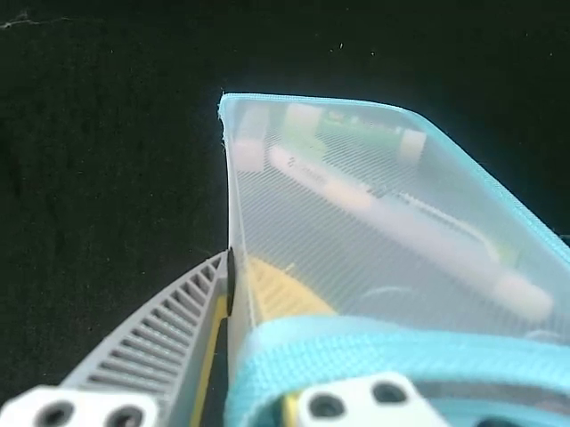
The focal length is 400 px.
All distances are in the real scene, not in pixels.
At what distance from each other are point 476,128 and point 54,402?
0.326 metres

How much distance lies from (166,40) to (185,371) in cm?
31.3

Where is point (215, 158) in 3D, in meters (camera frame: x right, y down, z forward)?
(-0.047, -0.039, 0.321)

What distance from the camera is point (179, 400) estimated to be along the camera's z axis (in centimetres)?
8.3

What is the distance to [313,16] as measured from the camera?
1.098ft

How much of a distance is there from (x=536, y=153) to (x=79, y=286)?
0.357 meters

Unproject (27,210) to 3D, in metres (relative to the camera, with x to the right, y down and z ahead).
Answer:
(-0.190, 0.002, 0.311)

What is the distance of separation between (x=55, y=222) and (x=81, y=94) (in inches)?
4.20

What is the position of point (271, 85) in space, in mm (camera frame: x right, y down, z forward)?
(-3, -99, 326)

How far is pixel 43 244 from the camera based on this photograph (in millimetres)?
306

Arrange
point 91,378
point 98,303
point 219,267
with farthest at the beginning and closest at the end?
point 98,303, point 219,267, point 91,378

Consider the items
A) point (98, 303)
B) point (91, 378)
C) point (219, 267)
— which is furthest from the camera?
point (98, 303)

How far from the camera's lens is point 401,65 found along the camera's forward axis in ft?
1.064

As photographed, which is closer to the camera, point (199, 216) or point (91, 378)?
point (91, 378)

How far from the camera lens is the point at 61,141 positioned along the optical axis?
0.324m

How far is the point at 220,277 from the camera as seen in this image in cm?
12.6

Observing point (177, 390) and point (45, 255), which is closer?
point (177, 390)

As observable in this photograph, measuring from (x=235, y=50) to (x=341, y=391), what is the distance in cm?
31.0

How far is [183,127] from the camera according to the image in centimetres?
32.5

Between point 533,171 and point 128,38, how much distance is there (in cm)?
33.9

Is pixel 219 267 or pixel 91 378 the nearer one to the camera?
pixel 91 378

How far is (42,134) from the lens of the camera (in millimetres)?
326

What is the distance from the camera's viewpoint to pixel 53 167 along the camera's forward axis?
1.047 feet
